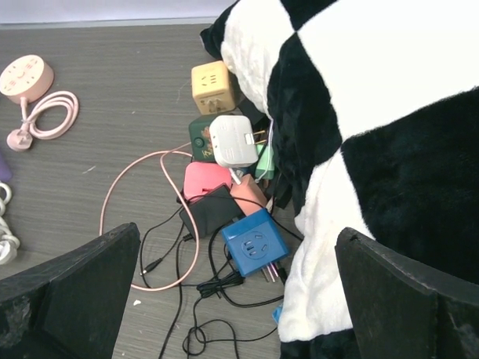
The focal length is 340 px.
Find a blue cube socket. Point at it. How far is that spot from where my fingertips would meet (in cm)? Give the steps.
Where the fingertips would meet: pixel (235, 233), depth ≈ 14.9 cm
Blue cube socket: pixel (254, 241), depth ≈ 38.1 cm
Forward = object depth - fingertip depth = 38.1 - 14.9 = 23.2 cm
Right of the fingertips ≈ 1.6 cm
Down from the fingertips ≈ 3.7 cm
Total distance = sqrt(forward^2 + right^2 + down^2) = sqrt(23.2^2 + 1.6^2 + 3.7^2) = 23.5 cm
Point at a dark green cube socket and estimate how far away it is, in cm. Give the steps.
Pixel: (198, 130)
Opposite edges: (200, 161), (203, 115)
Size in pixels = sqrt((203 - 200)^2 + (161 - 115)^2) = 46 px
Real size ≈ 6.1 cm
Depth = focal length * real size / size in pixels = 340 * 6.1 / 46 = 45.1 cm
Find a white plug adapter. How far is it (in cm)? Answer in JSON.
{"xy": [232, 139], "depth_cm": 42.3}
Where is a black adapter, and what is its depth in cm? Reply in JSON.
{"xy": [211, 212], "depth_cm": 43.0}
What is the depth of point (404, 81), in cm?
27.2
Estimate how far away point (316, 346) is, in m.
0.299
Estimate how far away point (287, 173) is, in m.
0.397
